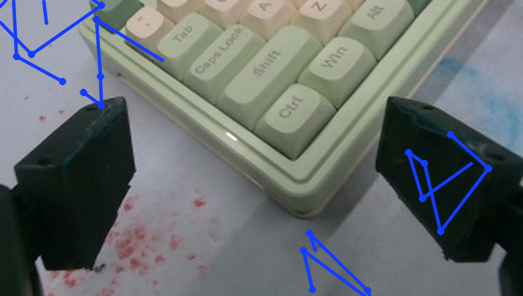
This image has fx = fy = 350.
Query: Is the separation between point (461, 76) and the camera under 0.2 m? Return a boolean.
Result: True
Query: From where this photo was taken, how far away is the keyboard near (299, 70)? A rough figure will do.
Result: 0.12 m, roughly.
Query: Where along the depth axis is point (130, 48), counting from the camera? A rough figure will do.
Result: I'd say 0.14 m.
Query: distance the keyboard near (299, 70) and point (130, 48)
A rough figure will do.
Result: Around 0.07 m, point to point.
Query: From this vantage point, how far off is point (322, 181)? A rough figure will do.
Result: Around 0.11 m.
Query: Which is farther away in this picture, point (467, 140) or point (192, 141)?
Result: That's point (192, 141).
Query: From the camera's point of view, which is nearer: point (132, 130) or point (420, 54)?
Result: Going with point (420, 54).
